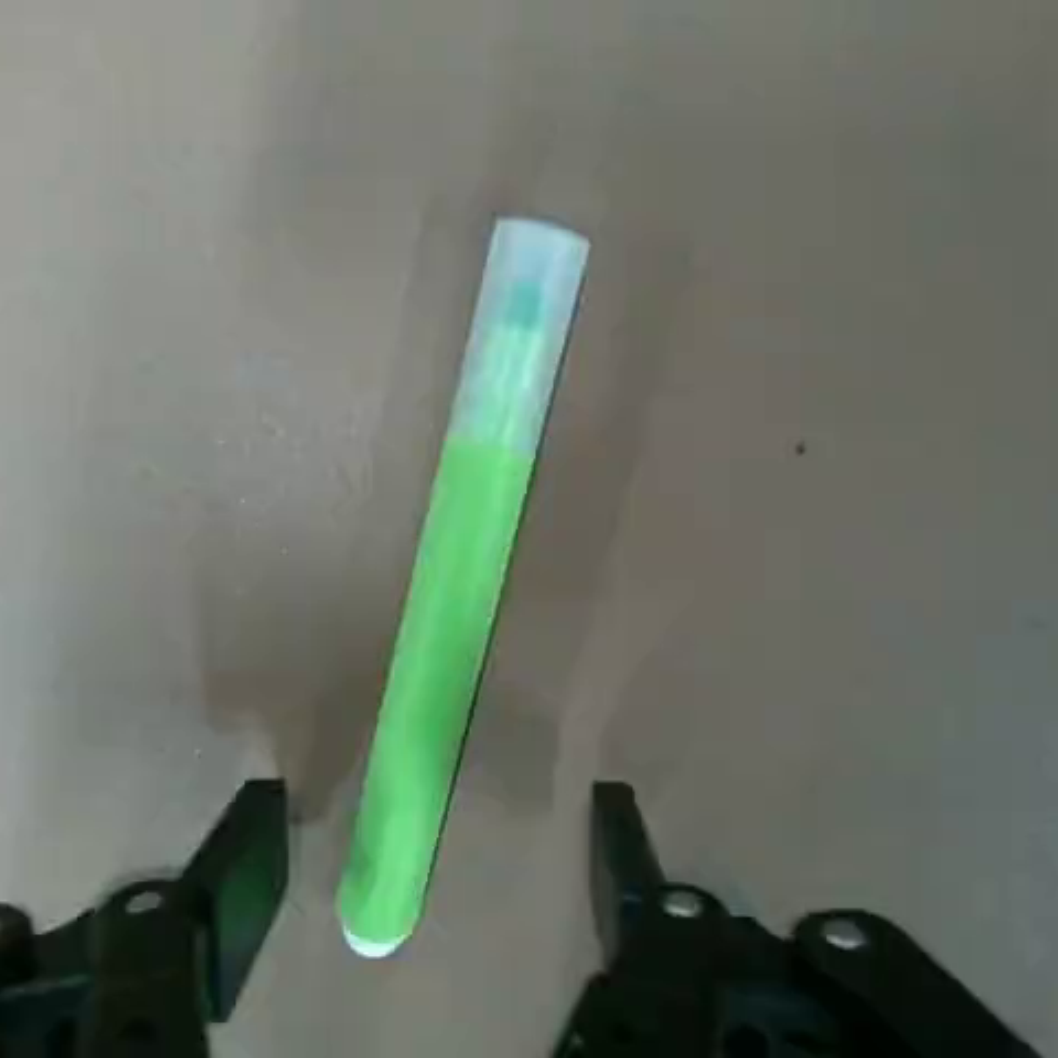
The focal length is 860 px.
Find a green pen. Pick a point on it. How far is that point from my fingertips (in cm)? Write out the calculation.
Where the fingertips would meet: at (441, 818), depth: about 15.6 cm
Green pen: at (534, 270), depth: about 13.5 cm
Ahead = object depth - fingertip depth = 13.5 - 15.6 = -2.1 cm
Right of the fingertips: about 1.6 cm
Down from the fingertips: about -9.3 cm
Distance = sqrt(ahead^2 + right^2 + down^2) = sqrt((-2.1)^2 + 1.6^2 + (-9.3)^2) = 9.7 cm
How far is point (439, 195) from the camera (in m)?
0.134
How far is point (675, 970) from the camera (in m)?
0.090
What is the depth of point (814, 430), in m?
0.143
